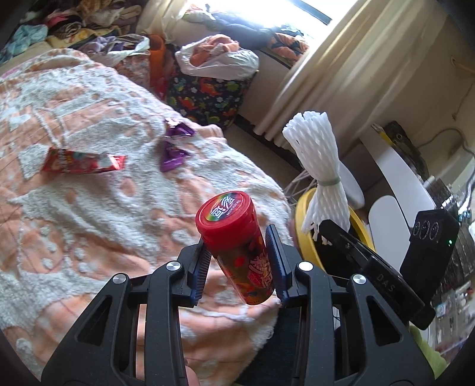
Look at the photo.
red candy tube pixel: (234, 243)
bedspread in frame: YES.
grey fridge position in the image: Not in view.
